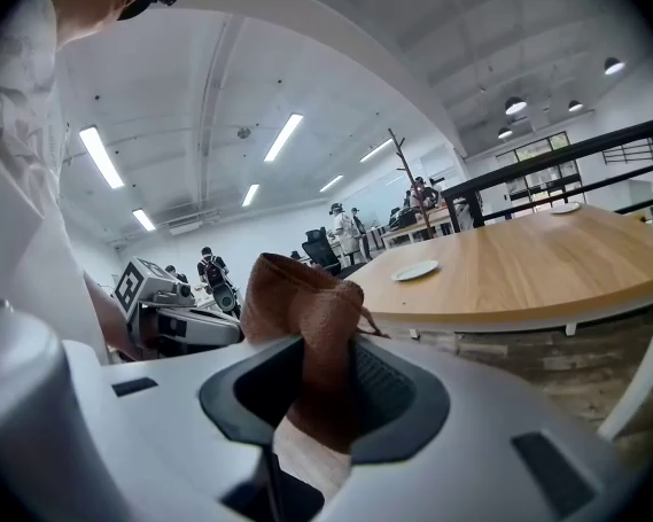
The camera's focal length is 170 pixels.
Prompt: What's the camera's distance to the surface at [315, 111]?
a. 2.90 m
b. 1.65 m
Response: a

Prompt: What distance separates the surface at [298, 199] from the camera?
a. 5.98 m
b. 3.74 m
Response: a

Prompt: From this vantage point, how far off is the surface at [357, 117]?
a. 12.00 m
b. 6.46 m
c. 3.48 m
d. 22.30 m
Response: c

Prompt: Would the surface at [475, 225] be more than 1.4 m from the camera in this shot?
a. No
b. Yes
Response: a

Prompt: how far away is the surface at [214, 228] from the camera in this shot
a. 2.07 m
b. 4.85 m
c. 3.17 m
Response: b

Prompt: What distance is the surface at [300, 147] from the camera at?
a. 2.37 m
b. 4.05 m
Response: b

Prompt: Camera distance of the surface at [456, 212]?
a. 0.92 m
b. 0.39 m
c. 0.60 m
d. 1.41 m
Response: a

